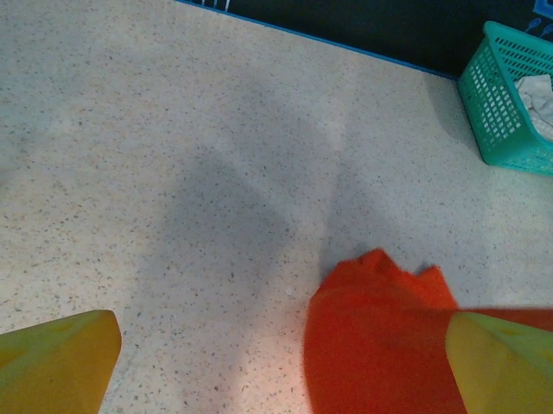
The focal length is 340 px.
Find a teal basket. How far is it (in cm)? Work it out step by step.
Location: (510, 55)
Edges: (505, 26), (505, 166)
Span in the image = 166 − 26 = 140 px
Real span ≈ 24.6 cm
Distance = focal length × real span / span in the image = 340 × 24.6 / 140 = 59.7 cm
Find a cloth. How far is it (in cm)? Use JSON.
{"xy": [534, 90], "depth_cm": 64.8}
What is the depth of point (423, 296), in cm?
40.1
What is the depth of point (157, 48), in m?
0.441
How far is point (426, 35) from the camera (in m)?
0.591
